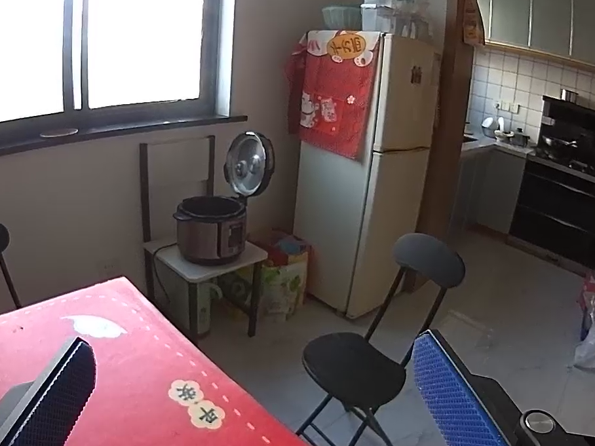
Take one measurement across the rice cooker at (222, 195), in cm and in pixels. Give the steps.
Physical size ≈ 57.1 cm
Endpoints: (197, 263), (247, 131)
Size in pixels = sqrt((247 - 197)^2 + (263 - 131)^2) = 141 px
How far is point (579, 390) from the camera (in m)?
1.392
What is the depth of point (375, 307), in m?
2.091
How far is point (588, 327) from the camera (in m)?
1.708
